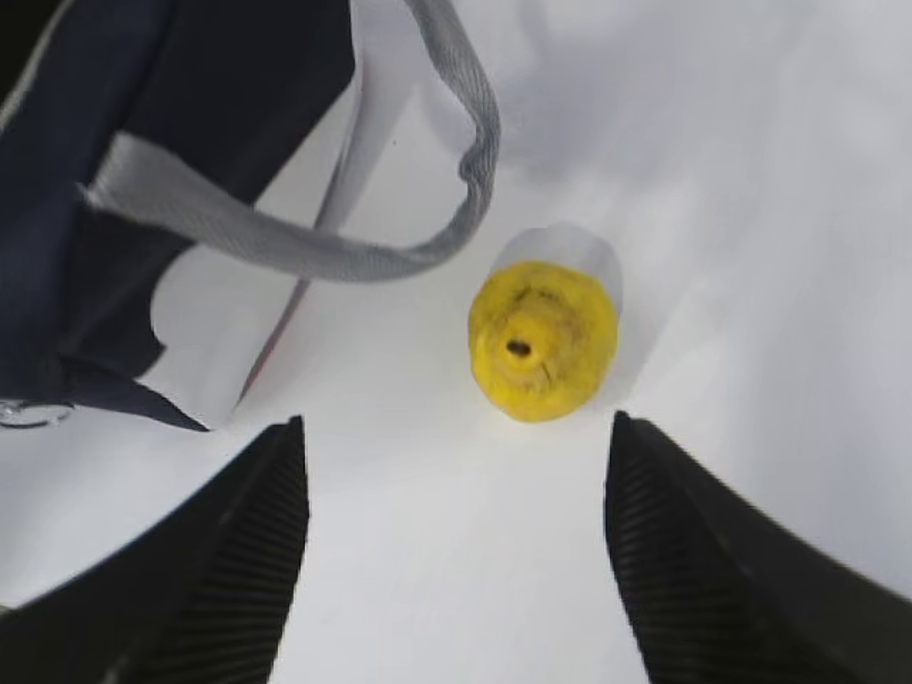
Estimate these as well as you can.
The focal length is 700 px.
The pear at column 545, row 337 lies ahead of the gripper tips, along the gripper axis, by 16 centimeters.
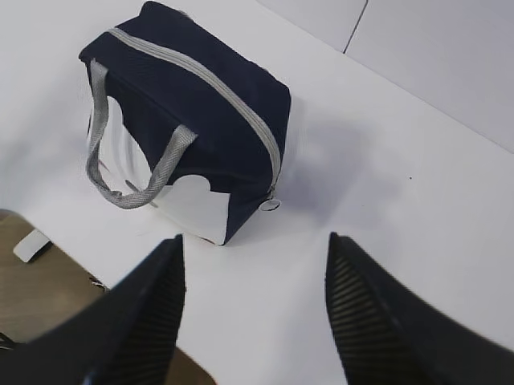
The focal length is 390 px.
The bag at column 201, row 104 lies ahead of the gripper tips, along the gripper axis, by 25 centimeters.
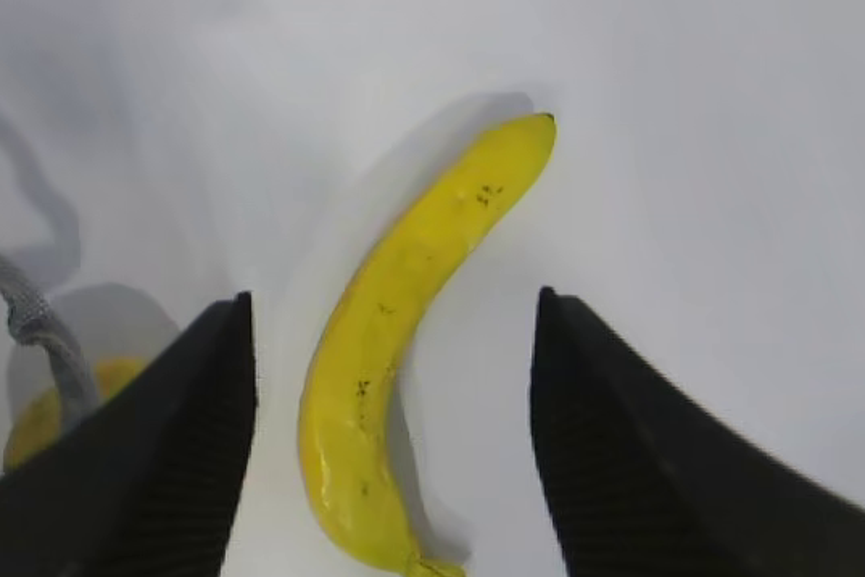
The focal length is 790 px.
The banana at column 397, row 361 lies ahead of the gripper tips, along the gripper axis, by 16 centimeters.
